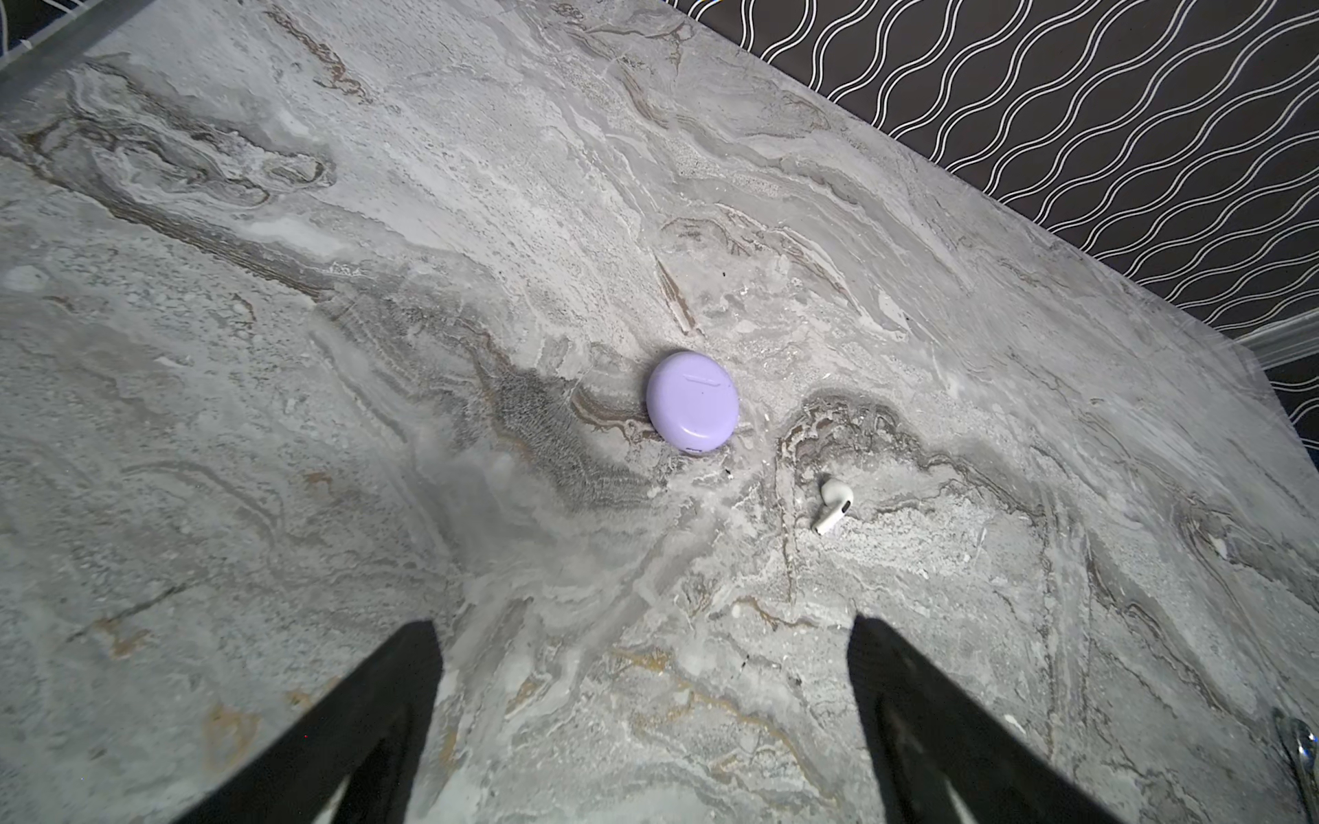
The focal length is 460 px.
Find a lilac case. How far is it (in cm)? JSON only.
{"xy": [692, 403], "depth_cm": 22.9}
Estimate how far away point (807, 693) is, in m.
0.213
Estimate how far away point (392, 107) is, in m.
0.254
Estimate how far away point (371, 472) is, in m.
0.182
